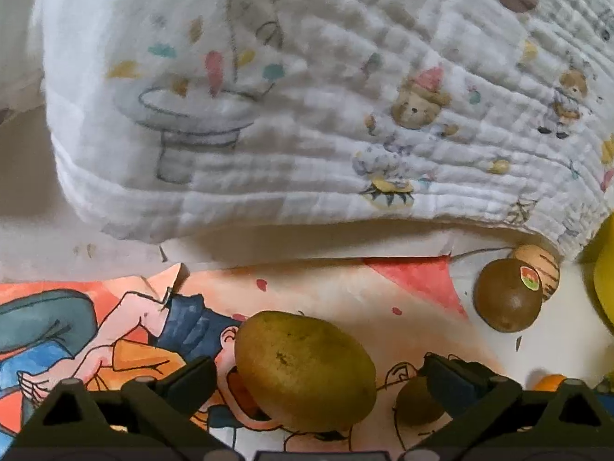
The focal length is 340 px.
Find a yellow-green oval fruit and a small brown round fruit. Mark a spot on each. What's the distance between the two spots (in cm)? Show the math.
Yellow-green oval fruit: at (305, 367), depth: about 13.4 cm
Small brown round fruit: at (415, 402), depth: about 16.6 cm
Offset across the image: about 6.3 cm
Depth offset = 16.6 - 13.4 = 3.2 cm
Distance = sqrt(offset across the image^2 + depth offset^2) = sqrt(6.3^2 + 3.2^2) = 7.1 cm
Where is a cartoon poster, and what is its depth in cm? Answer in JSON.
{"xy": [65, 326], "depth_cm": 15.6}
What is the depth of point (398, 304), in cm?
23.8
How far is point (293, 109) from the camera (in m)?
0.102
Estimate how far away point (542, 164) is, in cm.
18.9
